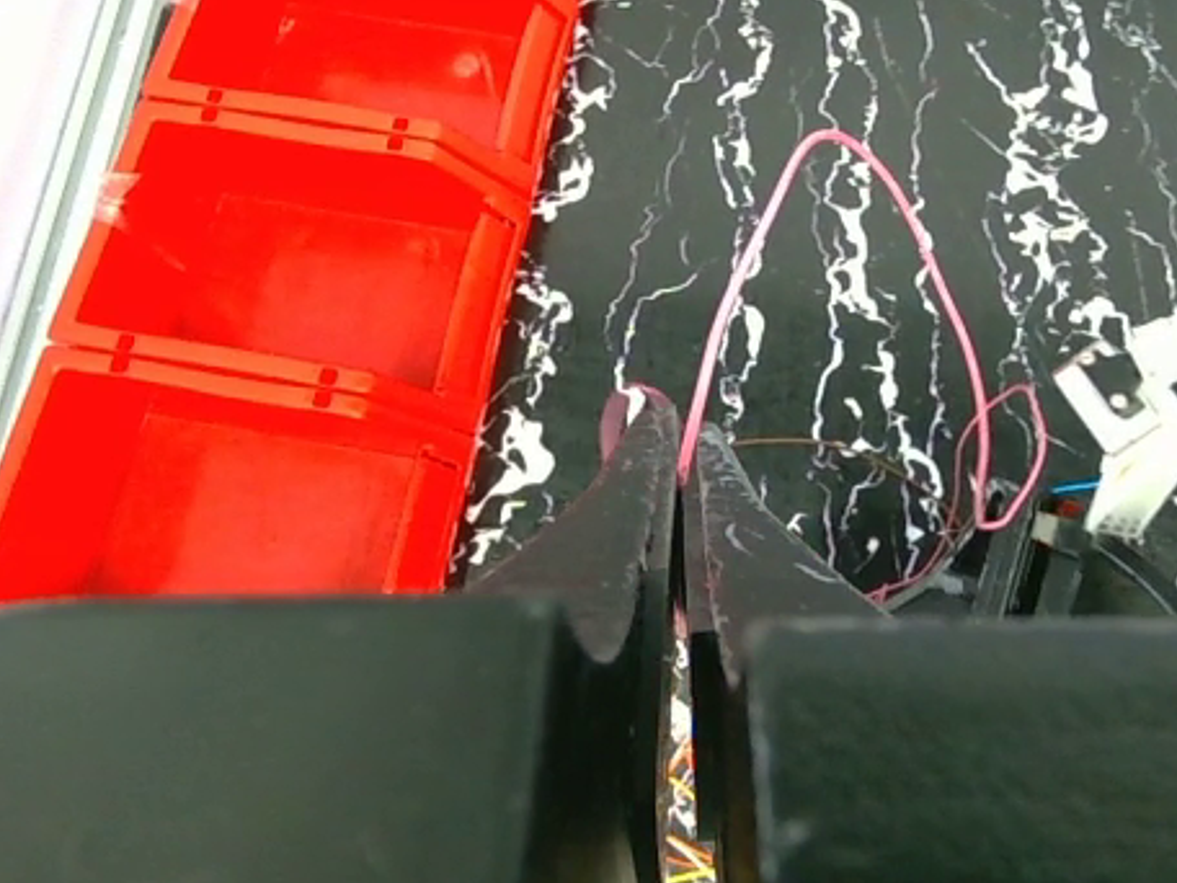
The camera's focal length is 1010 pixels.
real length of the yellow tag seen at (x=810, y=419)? yellow tag not visible
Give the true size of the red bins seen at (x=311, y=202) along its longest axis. 178 mm
